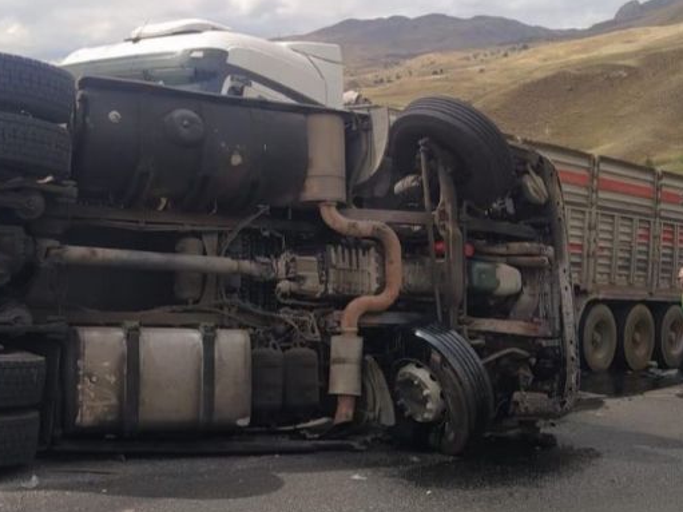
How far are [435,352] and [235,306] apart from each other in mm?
1380

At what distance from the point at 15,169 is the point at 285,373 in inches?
88.0

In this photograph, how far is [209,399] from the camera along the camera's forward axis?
6.71 metres

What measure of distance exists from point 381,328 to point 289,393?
91cm

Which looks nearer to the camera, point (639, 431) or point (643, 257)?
point (639, 431)

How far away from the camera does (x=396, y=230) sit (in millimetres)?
7888

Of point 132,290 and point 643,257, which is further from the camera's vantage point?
point 643,257

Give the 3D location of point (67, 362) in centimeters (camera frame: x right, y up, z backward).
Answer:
(-164, -64, -635)

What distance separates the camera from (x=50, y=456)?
6.45 meters

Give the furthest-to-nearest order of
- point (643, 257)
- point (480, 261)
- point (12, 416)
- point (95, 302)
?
point (643, 257) → point (480, 261) → point (95, 302) → point (12, 416)

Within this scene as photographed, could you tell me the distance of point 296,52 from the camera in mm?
9048

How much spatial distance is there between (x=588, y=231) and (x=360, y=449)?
21.2 ft

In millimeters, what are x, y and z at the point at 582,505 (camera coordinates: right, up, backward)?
(1346, -1401, -6107)

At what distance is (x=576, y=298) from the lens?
41.7 feet

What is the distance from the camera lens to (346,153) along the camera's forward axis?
7.82 meters

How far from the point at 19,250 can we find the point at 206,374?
139cm

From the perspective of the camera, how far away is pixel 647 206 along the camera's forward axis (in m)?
14.3

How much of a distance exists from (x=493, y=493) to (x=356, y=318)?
1.61m

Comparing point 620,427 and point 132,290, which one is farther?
point 620,427

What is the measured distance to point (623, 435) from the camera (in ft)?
28.8

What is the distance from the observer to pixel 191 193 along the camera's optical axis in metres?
7.03

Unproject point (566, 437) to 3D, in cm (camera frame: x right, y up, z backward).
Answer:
(173, -141, -841)

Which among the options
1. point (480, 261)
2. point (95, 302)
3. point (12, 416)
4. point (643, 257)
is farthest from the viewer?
point (643, 257)
